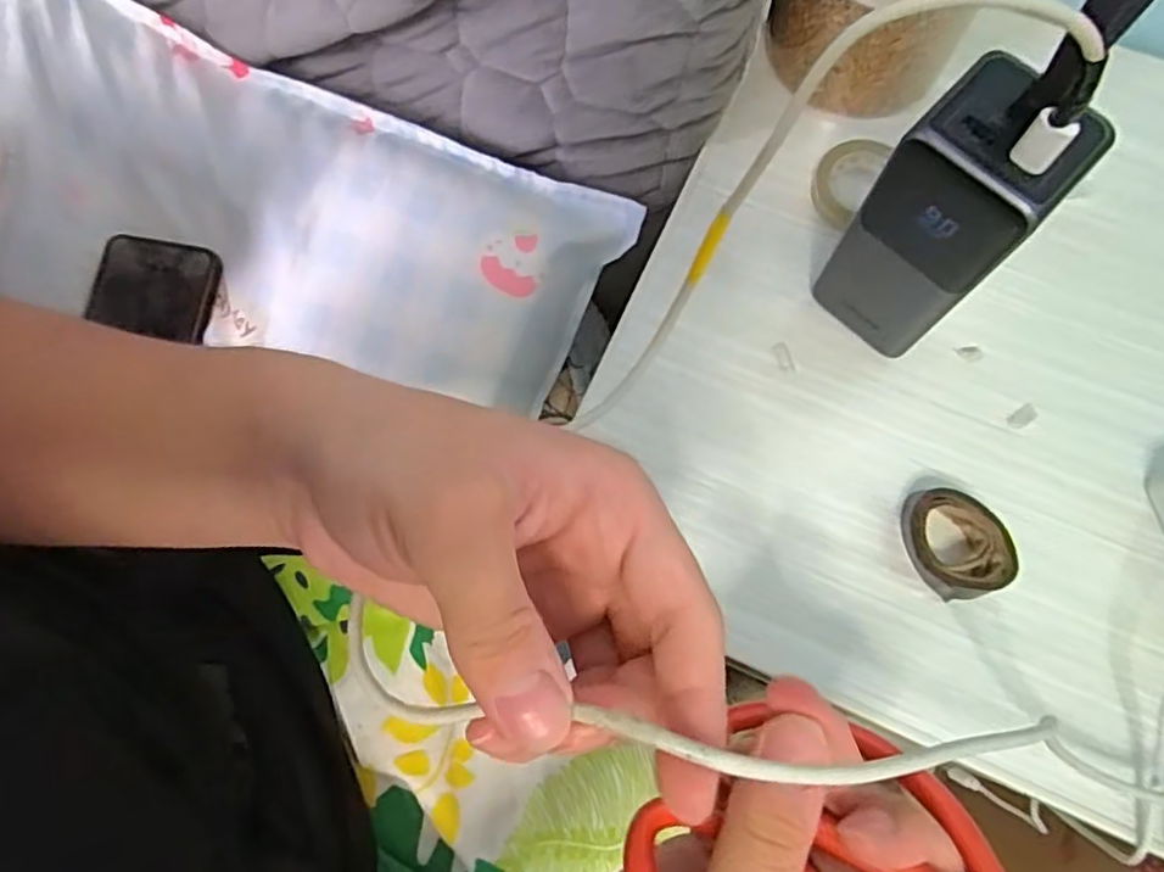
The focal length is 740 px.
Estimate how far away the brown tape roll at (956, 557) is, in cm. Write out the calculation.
Endpoints: (904, 545), (1015, 545)
Real size: about 5.0 cm
Size in pixels = 1015 - 904 = 111 px
Depth = focal length * real size / size in pixels = 740 * 5.0 / 111 = 33.3 cm
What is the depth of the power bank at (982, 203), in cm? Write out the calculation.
Endpoints: (1038, 75), (823, 309)
Real size: about 13.1 cm
Size in pixels = sqrt((1038 - 823)^2 + (309 - 75)^2) = 318 px
Depth = focal length * real size / size in pixels = 740 * 13.1 / 318 = 30.5 cm
